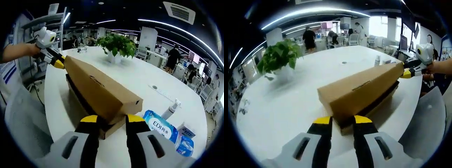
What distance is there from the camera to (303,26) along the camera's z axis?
376.3 cm

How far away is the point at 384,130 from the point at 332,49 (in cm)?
106.3

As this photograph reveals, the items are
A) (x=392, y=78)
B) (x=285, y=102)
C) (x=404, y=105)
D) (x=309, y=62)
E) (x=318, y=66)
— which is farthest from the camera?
(x=309, y=62)

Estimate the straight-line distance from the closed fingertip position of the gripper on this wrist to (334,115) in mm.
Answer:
30

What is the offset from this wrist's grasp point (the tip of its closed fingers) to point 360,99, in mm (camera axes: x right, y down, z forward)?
(30, -25, -11)

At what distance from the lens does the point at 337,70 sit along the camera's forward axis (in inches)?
19.80

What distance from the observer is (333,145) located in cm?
16.6

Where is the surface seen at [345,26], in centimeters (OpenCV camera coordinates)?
(11.4, -285.2, 290.5)

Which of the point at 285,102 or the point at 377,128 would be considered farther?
the point at 285,102

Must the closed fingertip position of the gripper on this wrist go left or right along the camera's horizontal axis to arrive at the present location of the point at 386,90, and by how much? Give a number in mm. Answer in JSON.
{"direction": "right", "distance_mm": 109}

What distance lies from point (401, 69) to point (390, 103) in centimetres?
16.3

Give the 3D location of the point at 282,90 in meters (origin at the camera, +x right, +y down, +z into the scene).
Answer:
(-0.383, 0.048, 0.356)

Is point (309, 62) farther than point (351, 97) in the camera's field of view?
Yes

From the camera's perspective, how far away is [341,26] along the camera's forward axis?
9.167 ft

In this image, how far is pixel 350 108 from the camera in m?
0.104

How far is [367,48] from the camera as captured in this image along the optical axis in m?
1.026

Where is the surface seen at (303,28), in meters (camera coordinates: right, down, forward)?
(-3.025, -4.172, 3.853)

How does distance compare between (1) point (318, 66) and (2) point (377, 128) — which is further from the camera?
(1) point (318, 66)

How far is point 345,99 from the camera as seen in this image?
100 millimetres

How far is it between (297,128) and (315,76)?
1.084 feet

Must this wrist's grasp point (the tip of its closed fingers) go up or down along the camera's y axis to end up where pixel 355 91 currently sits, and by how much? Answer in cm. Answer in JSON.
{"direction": "up", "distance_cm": 3.8}

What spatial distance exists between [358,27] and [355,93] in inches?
144.90

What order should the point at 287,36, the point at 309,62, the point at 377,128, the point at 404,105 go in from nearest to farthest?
the point at 377,128
the point at 404,105
the point at 309,62
the point at 287,36

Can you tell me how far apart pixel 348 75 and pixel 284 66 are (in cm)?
42.1

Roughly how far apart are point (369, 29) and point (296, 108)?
6.157 metres

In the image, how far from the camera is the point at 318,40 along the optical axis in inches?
97.91

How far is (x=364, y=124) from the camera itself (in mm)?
80
